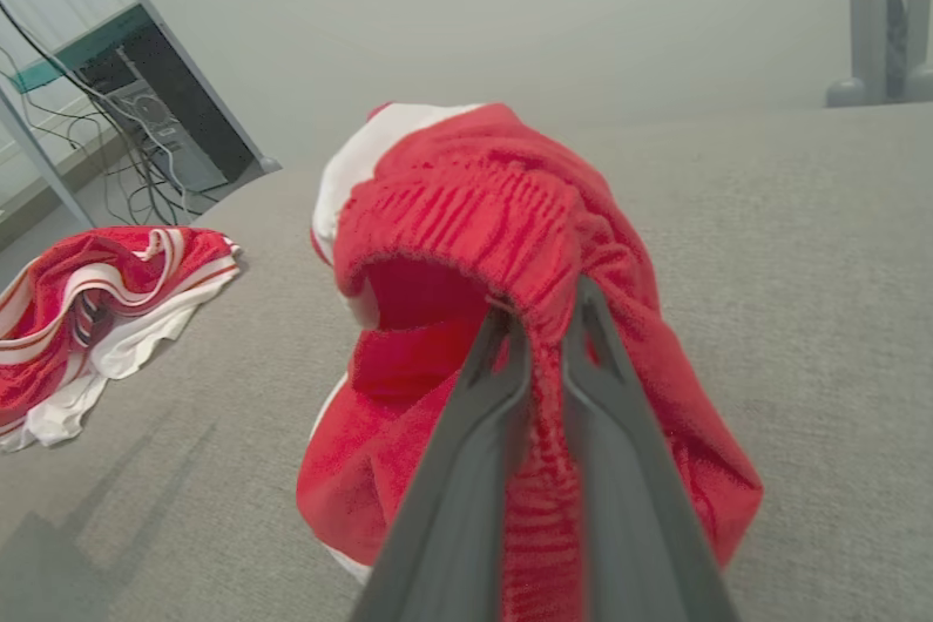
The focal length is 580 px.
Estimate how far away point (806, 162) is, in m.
0.334
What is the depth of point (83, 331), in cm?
40.7
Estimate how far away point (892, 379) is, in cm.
21.3
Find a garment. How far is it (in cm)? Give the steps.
Position in the image: (103, 297)
Opposite edges: (28, 266), (133, 372)
Apparent span = √((133 - 28)² + (372 - 266)²) = 149 px
Actual span ≈ 10.3 cm
Distance = focal length · actual span / apparent span = 580 · 10.3 / 149 = 40.1 cm
